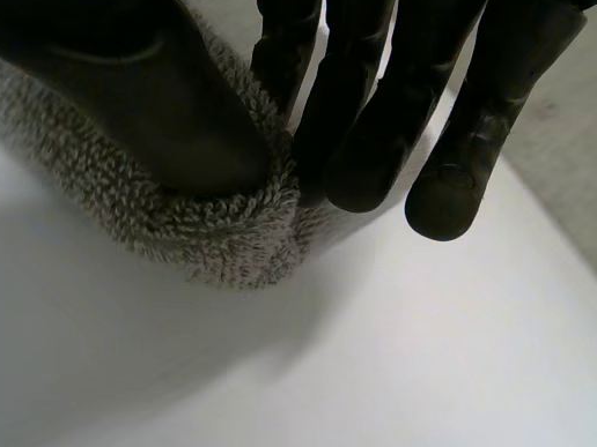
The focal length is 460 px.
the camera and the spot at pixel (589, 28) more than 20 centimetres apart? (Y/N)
Y
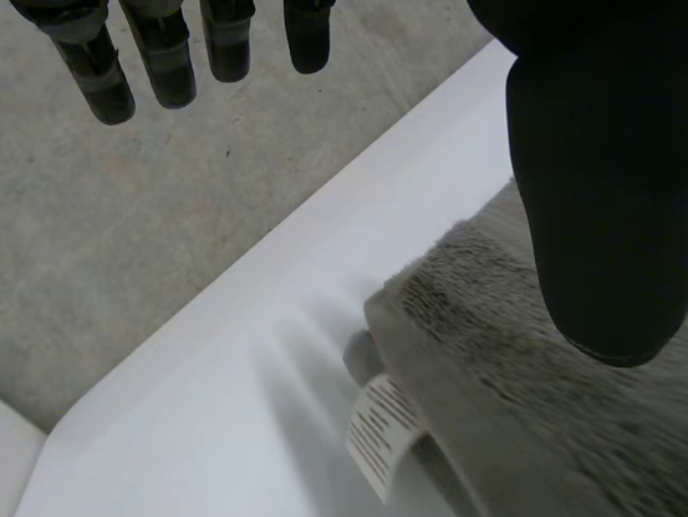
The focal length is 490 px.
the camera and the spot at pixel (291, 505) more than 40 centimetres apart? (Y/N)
N
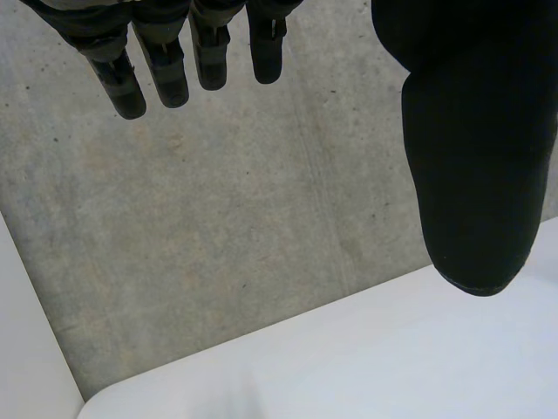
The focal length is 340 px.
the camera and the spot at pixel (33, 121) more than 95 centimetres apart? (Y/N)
N
